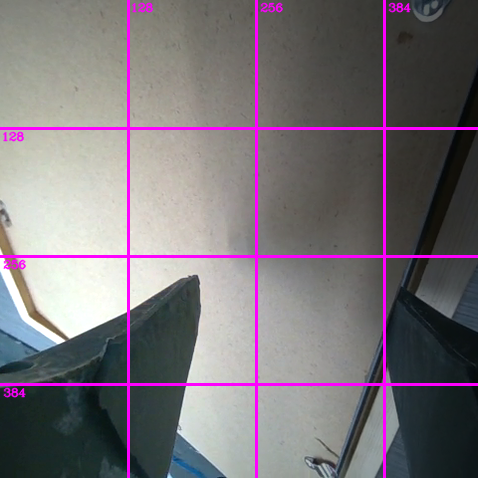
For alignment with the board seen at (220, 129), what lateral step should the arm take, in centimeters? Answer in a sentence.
With respect to the gripper tips, the lateral displacement of the board seen at (220, 129) is 2.7 centimetres left.

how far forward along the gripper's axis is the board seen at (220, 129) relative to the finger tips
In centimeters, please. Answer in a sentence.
Counting only the direction the gripper points, the board seen at (220, 129) is ahead of the jaw tips by 6.4 centimetres.

